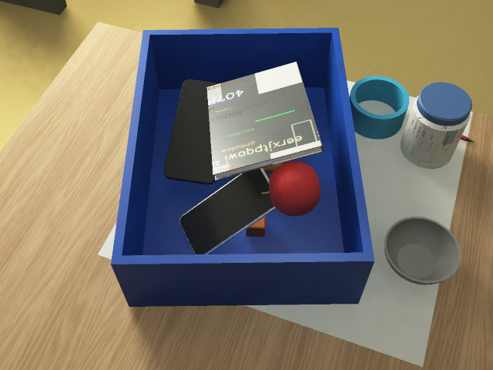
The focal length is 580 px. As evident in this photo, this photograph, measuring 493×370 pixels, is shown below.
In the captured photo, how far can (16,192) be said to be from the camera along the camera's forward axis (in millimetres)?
861

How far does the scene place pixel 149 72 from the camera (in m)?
0.876

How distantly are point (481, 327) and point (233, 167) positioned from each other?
376mm

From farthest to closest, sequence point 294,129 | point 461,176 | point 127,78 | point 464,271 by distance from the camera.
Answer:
point 127,78, point 461,176, point 464,271, point 294,129

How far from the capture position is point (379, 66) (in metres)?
2.330

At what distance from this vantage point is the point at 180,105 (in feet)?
2.838

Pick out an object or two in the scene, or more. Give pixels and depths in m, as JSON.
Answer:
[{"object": "phone", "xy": [191, 136], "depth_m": 0.850}]

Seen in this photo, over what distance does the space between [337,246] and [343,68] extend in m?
0.256

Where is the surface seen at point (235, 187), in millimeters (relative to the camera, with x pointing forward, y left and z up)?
(783, 15, -4)

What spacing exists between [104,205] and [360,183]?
374 millimetres

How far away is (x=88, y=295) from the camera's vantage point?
30.12 inches

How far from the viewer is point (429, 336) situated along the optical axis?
2.396 feet

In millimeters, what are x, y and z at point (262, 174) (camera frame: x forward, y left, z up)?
(770, -21, 14)

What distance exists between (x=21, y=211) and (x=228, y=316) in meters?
0.344

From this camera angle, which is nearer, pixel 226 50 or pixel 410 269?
pixel 410 269

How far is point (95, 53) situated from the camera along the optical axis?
3.386 ft

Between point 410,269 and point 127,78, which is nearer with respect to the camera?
point 410,269

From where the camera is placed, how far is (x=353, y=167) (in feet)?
2.406
